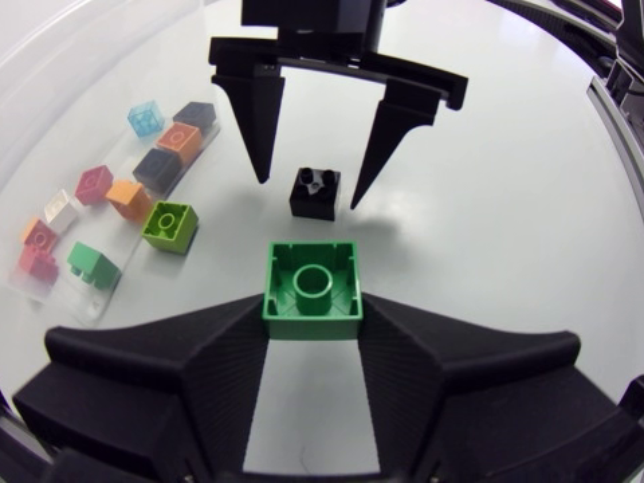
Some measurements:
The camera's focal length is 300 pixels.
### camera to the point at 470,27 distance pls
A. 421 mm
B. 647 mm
A

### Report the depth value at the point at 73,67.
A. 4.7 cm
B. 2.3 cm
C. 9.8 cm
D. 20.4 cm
C

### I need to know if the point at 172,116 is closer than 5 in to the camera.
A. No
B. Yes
A

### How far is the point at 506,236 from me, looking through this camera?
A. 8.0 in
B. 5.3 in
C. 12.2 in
A

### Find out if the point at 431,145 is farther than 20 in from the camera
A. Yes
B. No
B

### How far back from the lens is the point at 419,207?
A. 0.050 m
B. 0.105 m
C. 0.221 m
C

